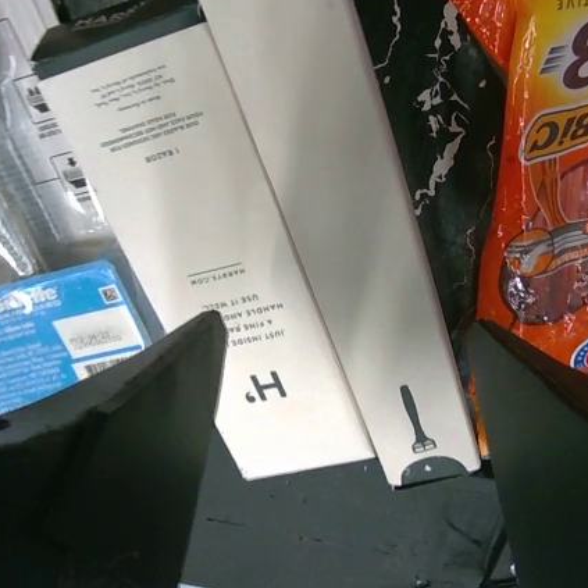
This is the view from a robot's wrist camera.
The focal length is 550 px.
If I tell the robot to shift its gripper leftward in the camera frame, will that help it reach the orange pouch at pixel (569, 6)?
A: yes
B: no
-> B: no
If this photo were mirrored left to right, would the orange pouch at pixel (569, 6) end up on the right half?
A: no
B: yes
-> A: no
